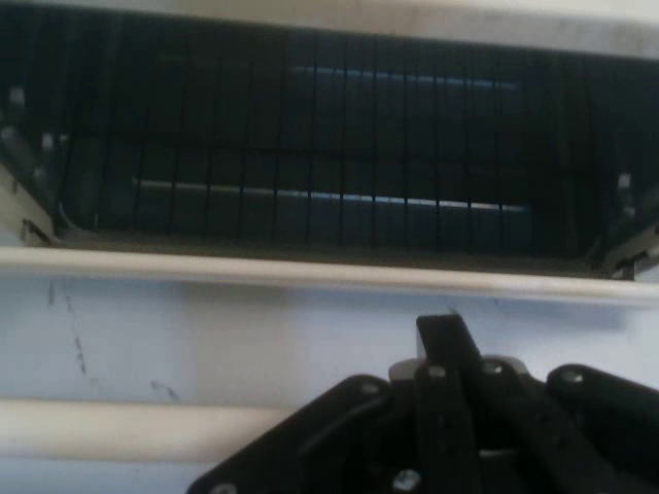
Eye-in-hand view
Work out how much farther point (459, 142) lies from the camera than point (639, 170) does. Round it.
approx. 8 cm
Please verify whether the lens is less than 70 cm from point (583, 133). (yes/no)
yes
Where along the depth axis is point (193, 201), counting from the camera? Round it.
approx. 43 cm
Find the depth of point (45, 326). Round it.
approx. 42 cm
Estimate depth: point (430, 193). Round it.
approx. 46 cm
